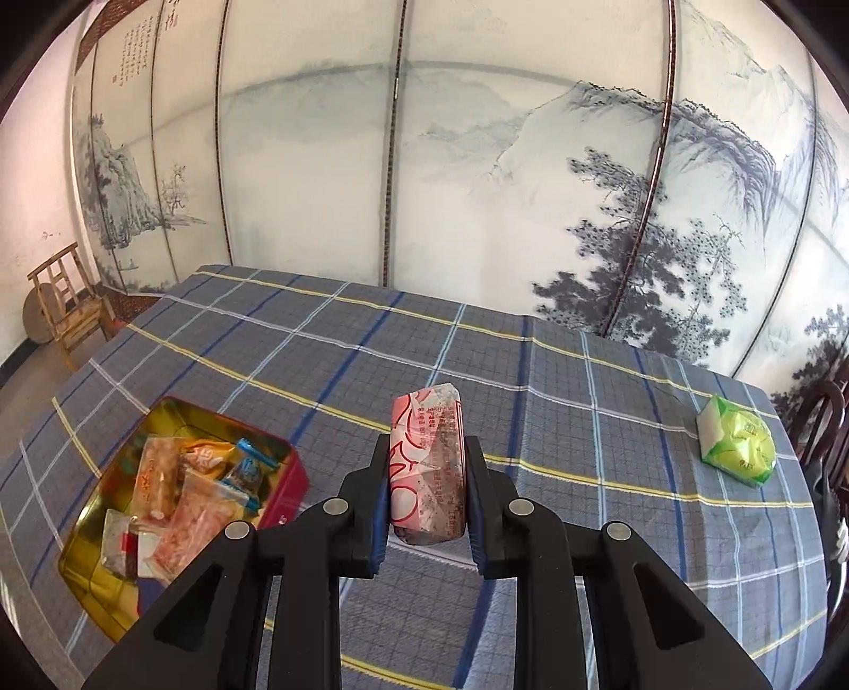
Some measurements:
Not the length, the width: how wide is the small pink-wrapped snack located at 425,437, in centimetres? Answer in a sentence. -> To grasp the small pink-wrapped snack located at 425,437, the gripper must open about 2.4 cm.
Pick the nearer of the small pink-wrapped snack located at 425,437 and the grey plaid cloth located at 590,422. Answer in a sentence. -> Checking the small pink-wrapped snack located at 425,437 against the grey plaid cloth located at 590,422, the one with less depth is the small pink-wrapped snack.
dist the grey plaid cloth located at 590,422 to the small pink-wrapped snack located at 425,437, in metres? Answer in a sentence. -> The segment joining the grey plaid cloth located at 590,422 and the small pink-wrapped snack located at 425,437 has a length of 0.316 m.
